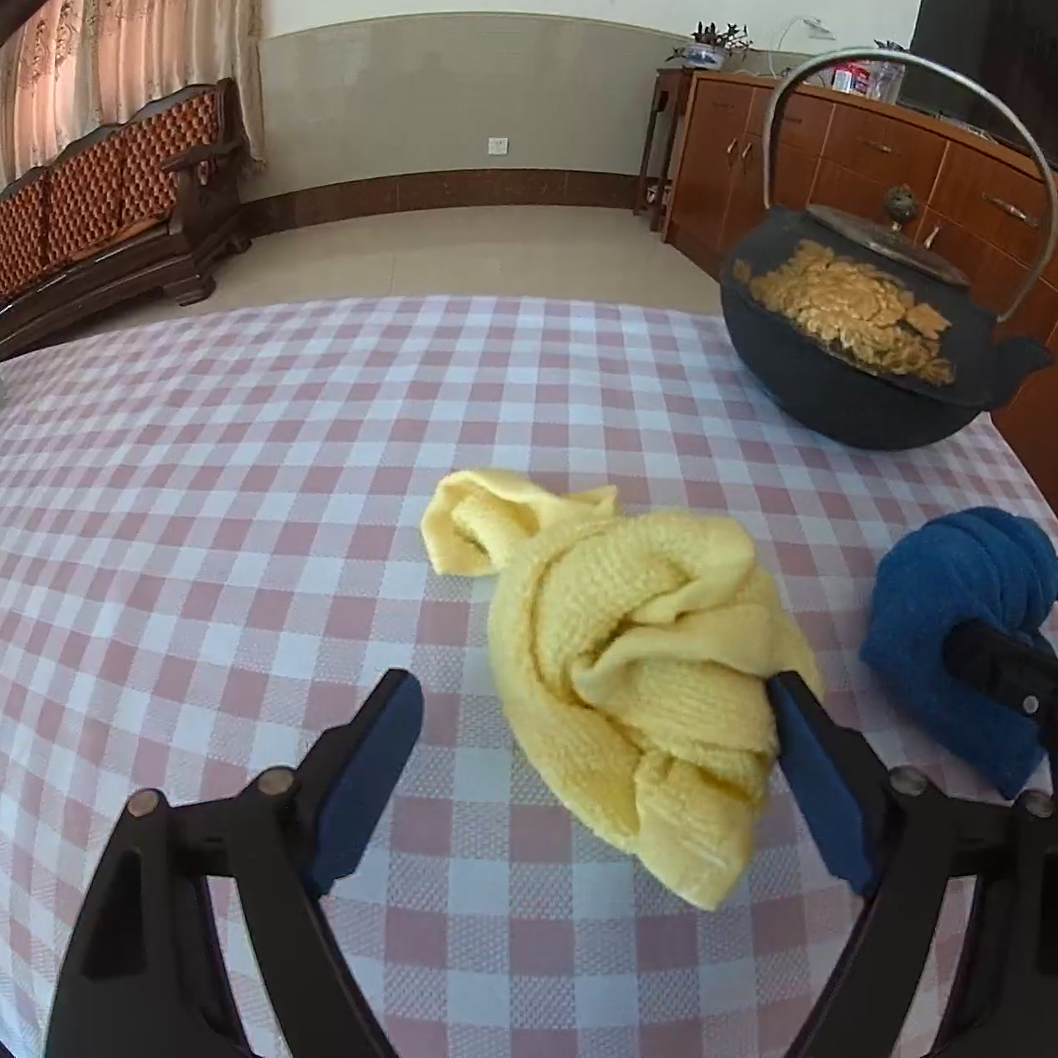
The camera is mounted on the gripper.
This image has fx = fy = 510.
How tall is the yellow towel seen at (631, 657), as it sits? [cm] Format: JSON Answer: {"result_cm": 5.4}
